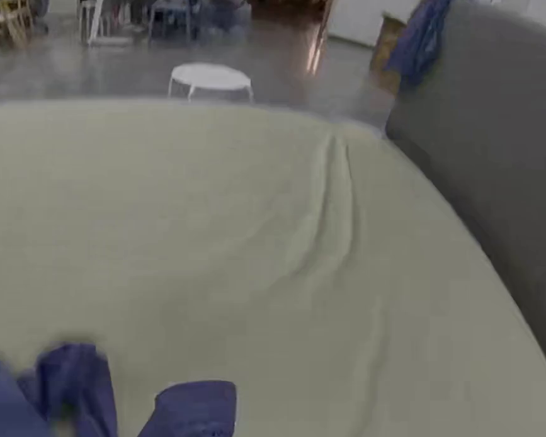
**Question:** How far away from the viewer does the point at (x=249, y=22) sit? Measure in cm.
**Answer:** 554 centimeters

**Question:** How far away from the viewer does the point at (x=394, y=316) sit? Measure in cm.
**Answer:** 49 centimeters

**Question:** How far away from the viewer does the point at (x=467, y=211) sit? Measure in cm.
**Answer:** 79 centimeters

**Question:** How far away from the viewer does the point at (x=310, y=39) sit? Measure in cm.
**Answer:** 583 centimeters

